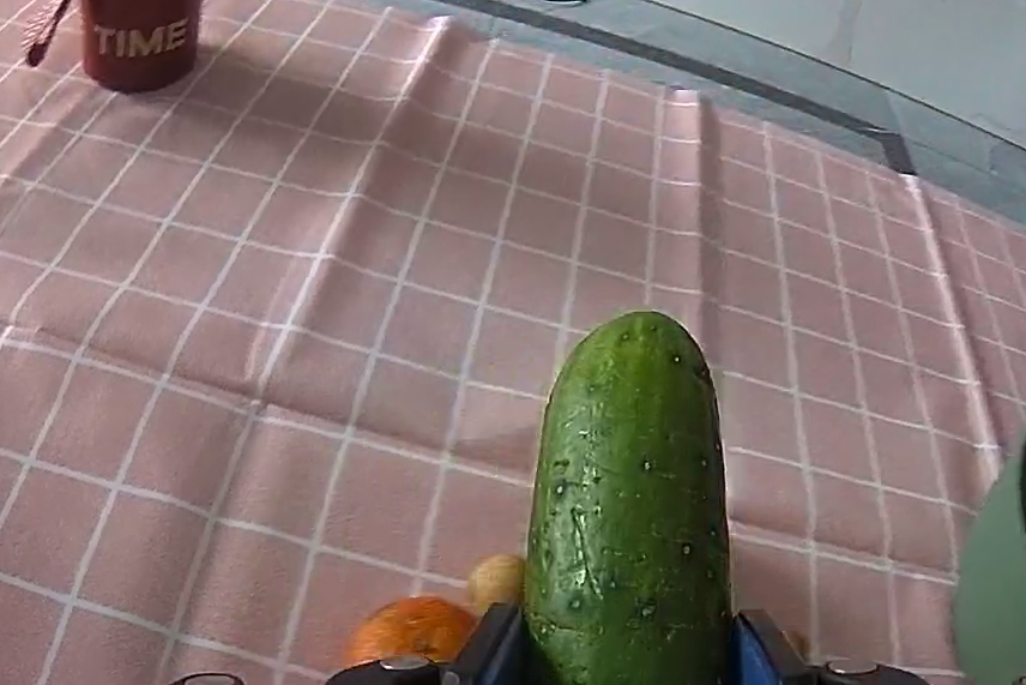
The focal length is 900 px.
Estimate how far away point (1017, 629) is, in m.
0.290
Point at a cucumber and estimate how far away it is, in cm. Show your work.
Pixel: (628, 553)
Endpoints: (524, 597), (729, 592)
Apparent span = √((729 − 524)² + (597 − 592)²) = 205 px
Physical span ≈ 3.3 cm
Depth = focal length × physical span ÷ apparent span = 900 × 3.3 ÷ 205 = 14.5 cm
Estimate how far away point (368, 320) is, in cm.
36.2
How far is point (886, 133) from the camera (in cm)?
158.0
